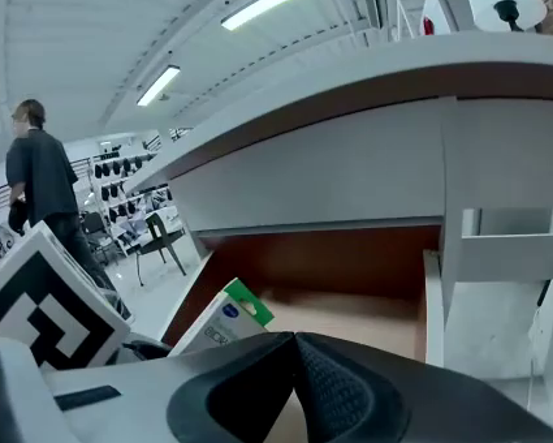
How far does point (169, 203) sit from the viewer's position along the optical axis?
187.0 cm

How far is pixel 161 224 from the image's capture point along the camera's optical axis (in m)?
1.672

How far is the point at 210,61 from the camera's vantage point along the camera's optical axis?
288.4cm

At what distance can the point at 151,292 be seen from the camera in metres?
1.677

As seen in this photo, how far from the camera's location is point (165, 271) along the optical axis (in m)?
2.047

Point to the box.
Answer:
(217, 313)

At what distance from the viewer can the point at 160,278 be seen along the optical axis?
1928 mm

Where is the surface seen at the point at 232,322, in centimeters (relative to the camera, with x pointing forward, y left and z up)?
(16.4, 4.2, -9.1)

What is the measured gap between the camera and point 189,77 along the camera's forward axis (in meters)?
3.141

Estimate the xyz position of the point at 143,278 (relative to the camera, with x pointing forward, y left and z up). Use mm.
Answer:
(2046, 1573, -635)

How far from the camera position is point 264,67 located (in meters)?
3.257
